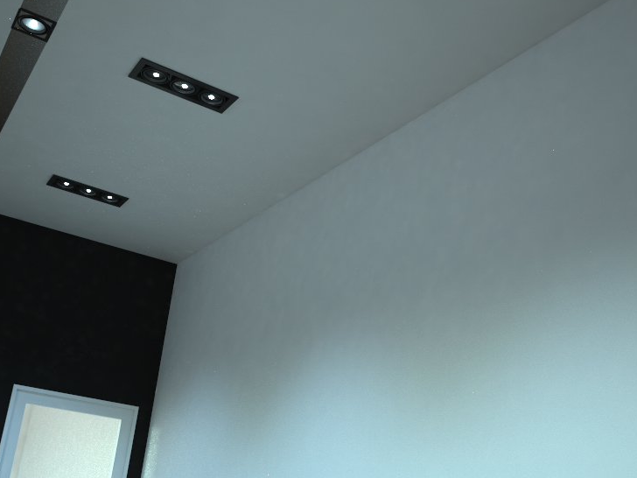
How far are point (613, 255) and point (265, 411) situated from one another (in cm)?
306

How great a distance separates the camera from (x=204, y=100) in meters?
5.05

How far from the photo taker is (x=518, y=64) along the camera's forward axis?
425cm

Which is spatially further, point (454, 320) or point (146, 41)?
point (146, 41)

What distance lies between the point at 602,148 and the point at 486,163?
0.79 meters

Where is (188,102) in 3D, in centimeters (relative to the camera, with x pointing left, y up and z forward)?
(85, 88, 511)

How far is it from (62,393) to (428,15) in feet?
16.6

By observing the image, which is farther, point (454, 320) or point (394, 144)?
point (394, 144)

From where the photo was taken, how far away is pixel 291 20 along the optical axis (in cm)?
420

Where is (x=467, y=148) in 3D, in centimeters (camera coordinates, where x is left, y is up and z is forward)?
(-84, 51, 443)

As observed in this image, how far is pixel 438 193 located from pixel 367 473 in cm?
166

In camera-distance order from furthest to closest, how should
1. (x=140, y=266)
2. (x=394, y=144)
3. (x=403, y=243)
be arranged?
(x=140, y=266) > (x=394, y=144) > (x=403, y=243)

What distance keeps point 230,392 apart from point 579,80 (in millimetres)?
3698

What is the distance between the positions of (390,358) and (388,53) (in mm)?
1722

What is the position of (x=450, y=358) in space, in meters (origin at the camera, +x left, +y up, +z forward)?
(-0.69, -0.63, 4.03)

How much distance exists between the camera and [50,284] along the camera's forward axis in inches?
294

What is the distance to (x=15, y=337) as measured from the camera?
715 centimetres

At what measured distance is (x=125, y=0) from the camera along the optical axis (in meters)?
4.20

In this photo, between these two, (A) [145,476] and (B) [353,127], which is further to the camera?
(A) [145,476]

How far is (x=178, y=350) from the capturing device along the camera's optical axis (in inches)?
294

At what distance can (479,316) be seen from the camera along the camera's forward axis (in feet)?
12.9

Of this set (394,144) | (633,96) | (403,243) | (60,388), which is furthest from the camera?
(60,388)

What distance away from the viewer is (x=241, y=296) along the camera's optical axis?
655 centimetres
